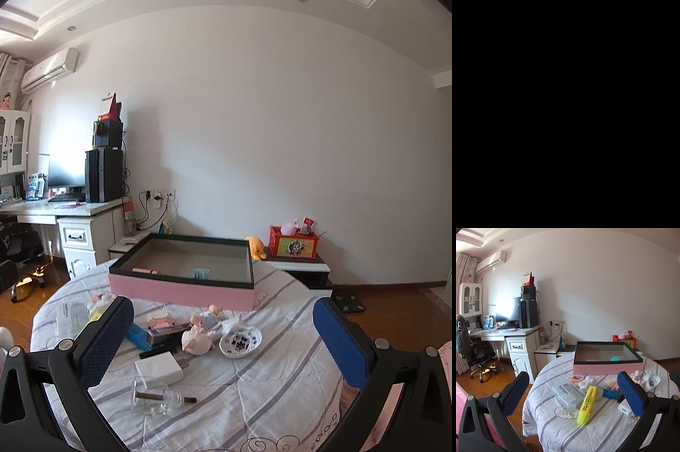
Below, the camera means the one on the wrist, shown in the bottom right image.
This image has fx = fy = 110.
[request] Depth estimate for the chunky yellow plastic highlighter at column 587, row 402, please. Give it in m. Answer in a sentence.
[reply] The depth of the chunky yellow plastic highlighter at column 587, row 402 is 0.215 m.
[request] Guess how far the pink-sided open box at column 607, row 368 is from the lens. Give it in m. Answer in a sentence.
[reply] From the lens, the pink-sided open box at column 607, row 368 is about 0.363 m away.
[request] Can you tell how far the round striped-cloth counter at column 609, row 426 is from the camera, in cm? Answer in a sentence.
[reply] From the viewpoint of this photo, the round striped-cloth counter at column 609, row 426 is 16.3 cm away.
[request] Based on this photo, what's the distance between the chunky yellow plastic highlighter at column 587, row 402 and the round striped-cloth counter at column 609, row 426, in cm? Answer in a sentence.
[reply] The straight-line distance between the chunky yellow plastic highlighter at column 587, row 402 and the round striped-cloth counter at column 609, row 426 is 8.2 cm.
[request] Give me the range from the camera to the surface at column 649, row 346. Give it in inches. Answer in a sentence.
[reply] Relative to the camera, the surface at column 649, row 346 sits at a depth of 60.2 in.
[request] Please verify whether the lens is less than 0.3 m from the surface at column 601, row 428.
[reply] yes
